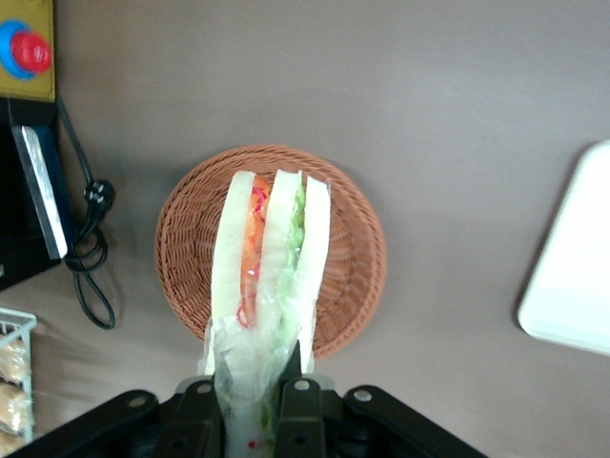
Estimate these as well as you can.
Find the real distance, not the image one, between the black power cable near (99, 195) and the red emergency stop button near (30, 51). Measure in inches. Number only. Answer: 7.0
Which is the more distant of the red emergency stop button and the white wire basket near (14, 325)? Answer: white wire basket
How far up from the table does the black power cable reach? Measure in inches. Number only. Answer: 0.9
